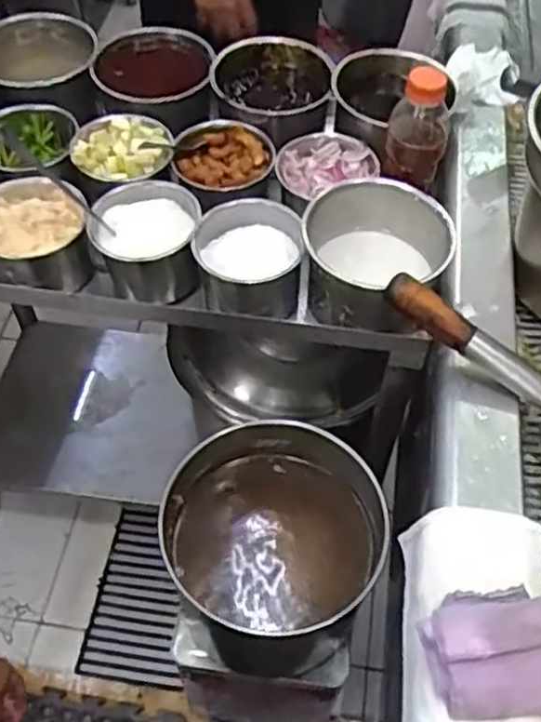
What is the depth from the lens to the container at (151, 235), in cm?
84.4
